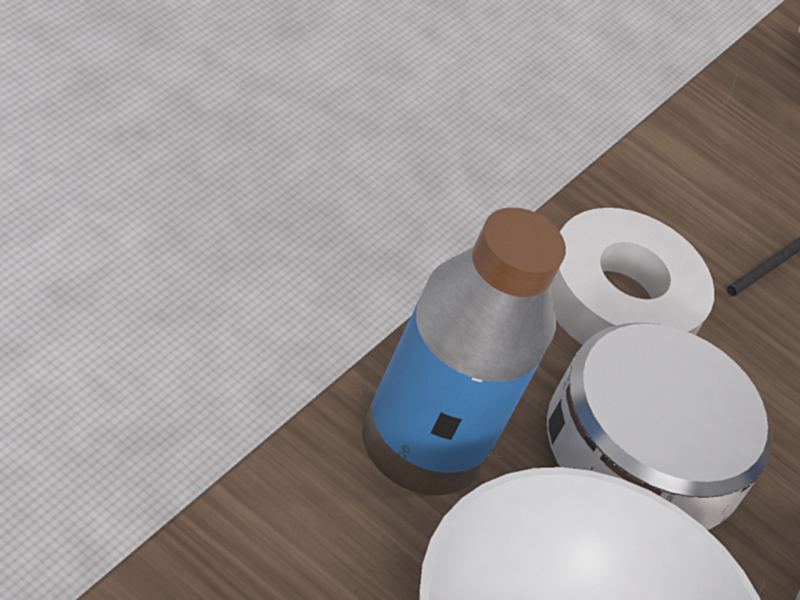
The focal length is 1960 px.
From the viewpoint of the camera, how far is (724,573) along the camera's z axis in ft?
2.304

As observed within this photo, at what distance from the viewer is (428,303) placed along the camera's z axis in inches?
27.17

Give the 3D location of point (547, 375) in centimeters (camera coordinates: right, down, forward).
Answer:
(6.0, 3.1, 80.0)

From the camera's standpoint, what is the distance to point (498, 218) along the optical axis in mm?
676

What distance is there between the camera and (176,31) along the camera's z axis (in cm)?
215.6

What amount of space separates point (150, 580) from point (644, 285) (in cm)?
27.7

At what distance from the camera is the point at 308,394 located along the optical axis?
1872 mm

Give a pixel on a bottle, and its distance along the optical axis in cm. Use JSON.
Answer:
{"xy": [466, 356], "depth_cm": 68.4}

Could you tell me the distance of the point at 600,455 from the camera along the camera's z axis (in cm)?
74.1

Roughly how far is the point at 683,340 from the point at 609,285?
47 millimetres

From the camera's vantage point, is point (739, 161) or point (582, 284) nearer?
point (582, 284)

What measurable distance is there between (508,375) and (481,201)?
56.53 inches

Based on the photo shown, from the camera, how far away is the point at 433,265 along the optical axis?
6.676 feet

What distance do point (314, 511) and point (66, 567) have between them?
0.993 meters

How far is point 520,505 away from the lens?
706 mm

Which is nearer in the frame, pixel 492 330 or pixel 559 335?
pixel 492 330

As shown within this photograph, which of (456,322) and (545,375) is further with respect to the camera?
(545,375)

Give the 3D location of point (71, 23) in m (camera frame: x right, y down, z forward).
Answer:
(-0.354, -0.298, 2.115)
